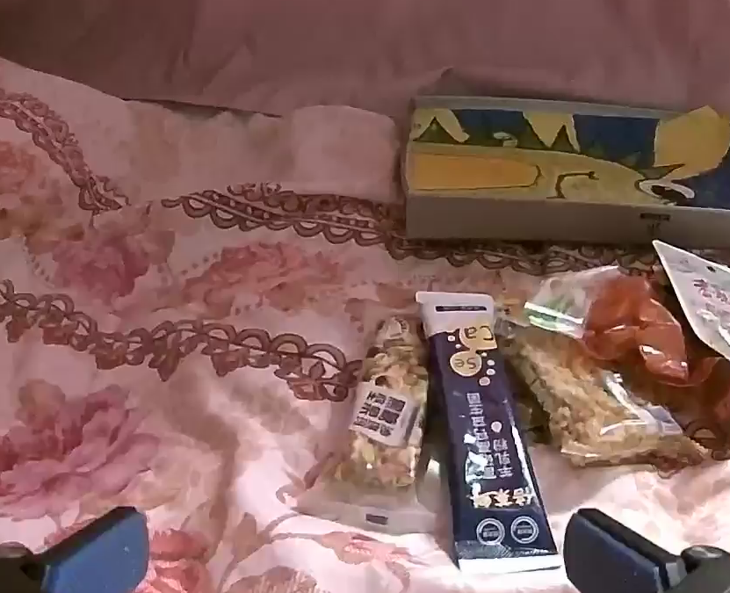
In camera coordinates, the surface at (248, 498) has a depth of 28.3 centimetres.
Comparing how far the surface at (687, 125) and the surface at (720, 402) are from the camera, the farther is the surface at (687, 125).
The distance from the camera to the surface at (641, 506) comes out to 28.3 centimetres.
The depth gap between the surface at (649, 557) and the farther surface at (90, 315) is 35.6 centimetres.
